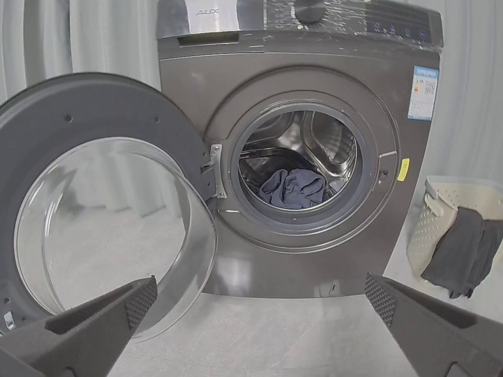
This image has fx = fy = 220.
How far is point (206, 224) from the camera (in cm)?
35.4
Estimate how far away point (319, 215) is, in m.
0.56
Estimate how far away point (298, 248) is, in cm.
56.9
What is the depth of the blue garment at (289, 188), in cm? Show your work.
True size ≈ 20.2 cm
Opposite edges: (260, 188), (325, 188)
Size in pixels = 325 − 260 = 65 px
Distance = focal length × true size / size in pixels = 220 × 20.2 / 65 = 68.4 cm
